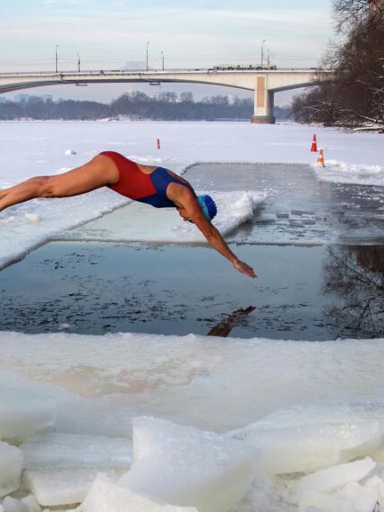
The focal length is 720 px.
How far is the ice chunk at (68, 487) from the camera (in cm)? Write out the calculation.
Endpoints: (24, 474), (125, 471)
True span ≈ 38.7 cm
Span in the image = √((125 - 24)² + (474 - 471)²) = 101 px
Distance = focal length · true span / span in the image = 720 · 38.7 / 101 = 275.9 cm
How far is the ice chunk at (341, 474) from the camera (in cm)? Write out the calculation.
Endpoints: (297, 489), (376, 463)
True span ≈ 32.2 cm
Span in the image = √((376 - 297)² + (489 - 463)²) = 83 px
Distance = focal length · true span / span in the image = 720 · 32.2 / 83 = 279.3 cm
